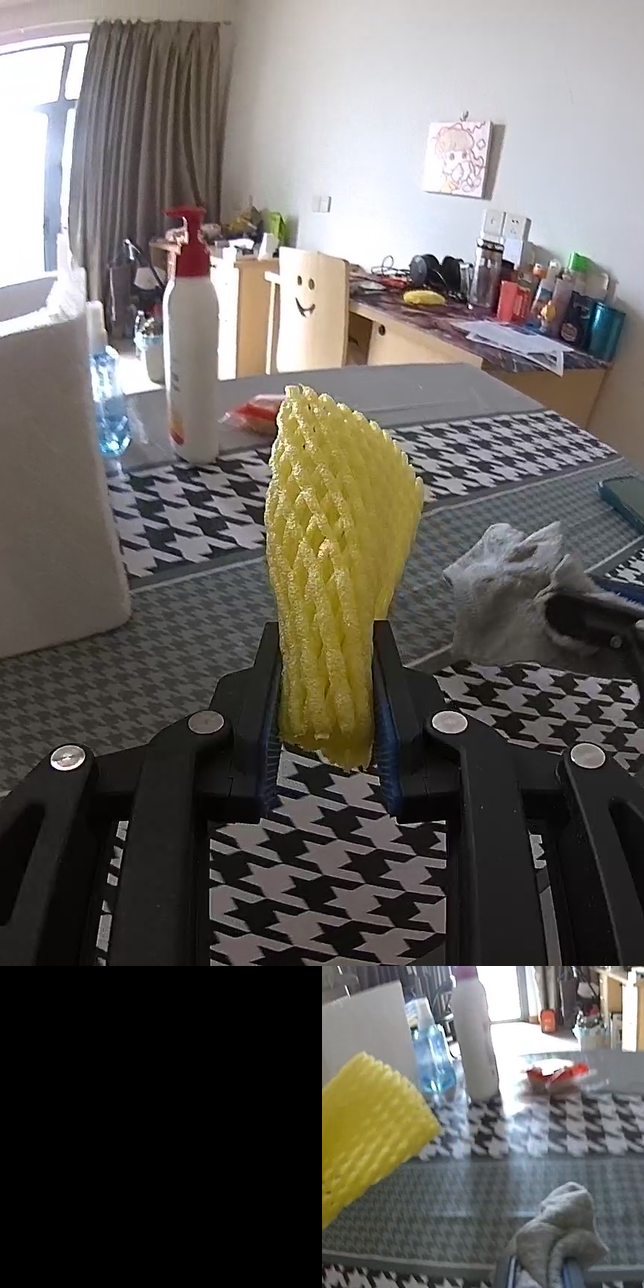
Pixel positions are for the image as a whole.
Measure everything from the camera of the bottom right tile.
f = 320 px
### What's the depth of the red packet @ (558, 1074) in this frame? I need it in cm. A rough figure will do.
36 cm

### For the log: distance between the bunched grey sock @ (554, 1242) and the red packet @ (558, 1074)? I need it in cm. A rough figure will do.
28 cm

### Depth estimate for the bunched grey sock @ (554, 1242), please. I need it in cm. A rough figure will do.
11 cm

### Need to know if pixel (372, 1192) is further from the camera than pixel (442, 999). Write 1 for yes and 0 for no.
0

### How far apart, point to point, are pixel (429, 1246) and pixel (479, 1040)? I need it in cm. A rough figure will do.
23 cm

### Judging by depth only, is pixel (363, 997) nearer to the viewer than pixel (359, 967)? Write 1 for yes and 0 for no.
1

